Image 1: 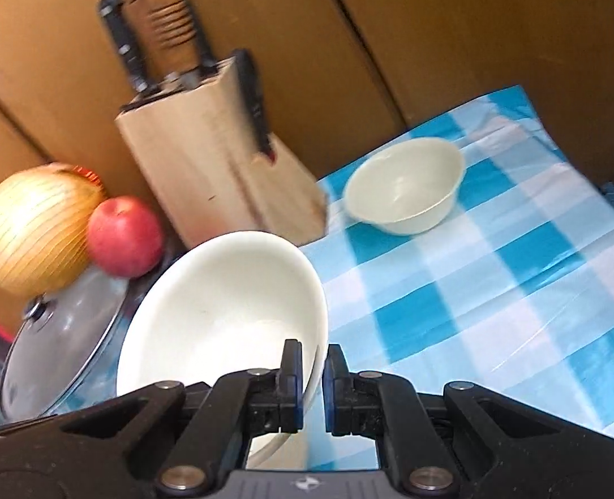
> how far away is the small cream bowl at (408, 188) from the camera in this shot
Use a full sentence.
The camera is separated from the small cream bowl at (408, 188) by 15.7 inches.
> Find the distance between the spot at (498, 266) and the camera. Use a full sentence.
Looking through the camera, the spot at (498, 266) is about 11.9 inches away.
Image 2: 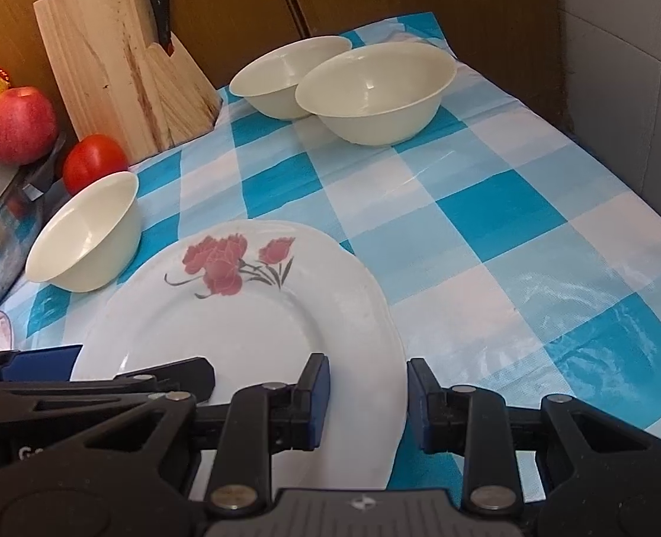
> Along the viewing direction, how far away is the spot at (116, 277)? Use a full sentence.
The spot at (116, 277) appears at a camera distance of 12.1 inches.
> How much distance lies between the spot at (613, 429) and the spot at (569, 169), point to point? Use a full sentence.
The straight-line distance between the spot at (613, 429) and the spot at (569, 169) is 8.3 inches.
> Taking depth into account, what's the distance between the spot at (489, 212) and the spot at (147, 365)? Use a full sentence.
The spot at (489, 212) and the spot at (147, 365) are 7.6 inches apart.
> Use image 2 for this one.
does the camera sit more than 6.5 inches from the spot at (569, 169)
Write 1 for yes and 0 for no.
1
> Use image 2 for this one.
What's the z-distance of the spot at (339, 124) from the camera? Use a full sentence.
The camera sees the spot at (339, 124) at a depth of 11.0 inches.
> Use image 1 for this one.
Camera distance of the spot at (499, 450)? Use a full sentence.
Relative to the camera, the spot at (499, 450) sits at a depth of 2.4 inches.
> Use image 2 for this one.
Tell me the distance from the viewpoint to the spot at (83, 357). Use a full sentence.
The spot at (83, 357) is at a depth of 7.5 inches.
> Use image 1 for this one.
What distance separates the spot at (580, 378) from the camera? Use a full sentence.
The spot at (580, 378) appears at a camera distance of 8.4 inches.
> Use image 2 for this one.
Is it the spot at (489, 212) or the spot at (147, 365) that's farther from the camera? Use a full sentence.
Of the spot at (489, 212) and the spot at (147, 365), the one farther from the camera is the spot at (489, 212).
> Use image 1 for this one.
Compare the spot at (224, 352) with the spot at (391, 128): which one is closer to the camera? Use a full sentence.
Of the spot at (224, 352) and the spot at (391, 128), the one in front from the camera's view is the spot at (224, 352).
